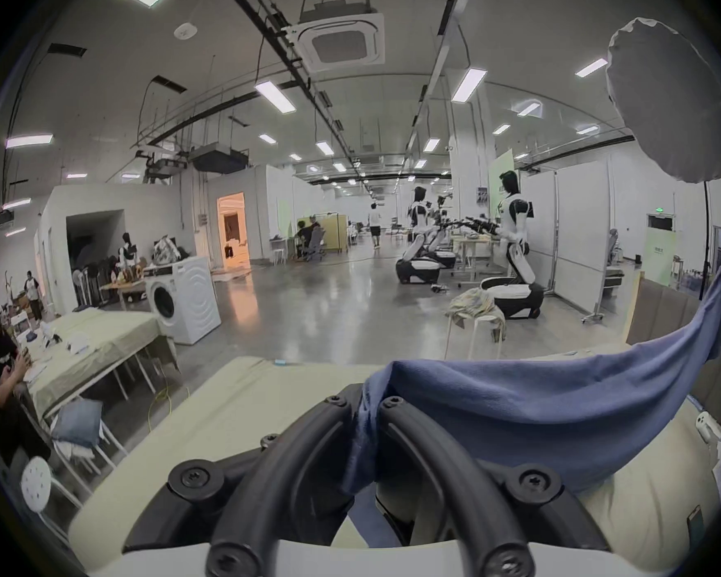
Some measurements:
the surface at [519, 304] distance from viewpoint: 2.00 m
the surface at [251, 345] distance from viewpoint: 2.09 m
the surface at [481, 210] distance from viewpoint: 4.99 m
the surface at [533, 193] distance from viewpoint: 2.82 m
